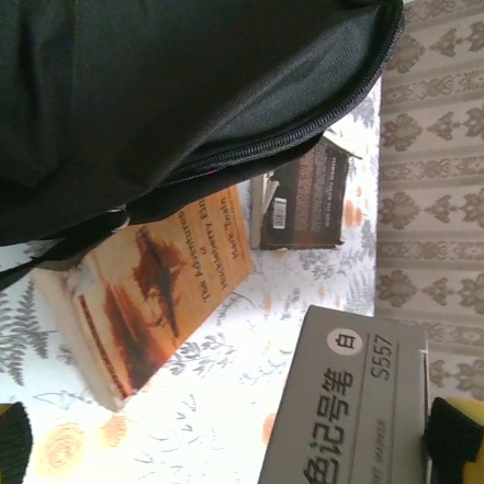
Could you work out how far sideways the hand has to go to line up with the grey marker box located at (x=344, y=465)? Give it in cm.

Right 2.5 centimeters.

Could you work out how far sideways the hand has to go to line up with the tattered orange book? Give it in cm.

Left 5.0 centimeters.

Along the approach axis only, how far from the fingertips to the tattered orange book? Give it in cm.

Around 17.4 centimeters.

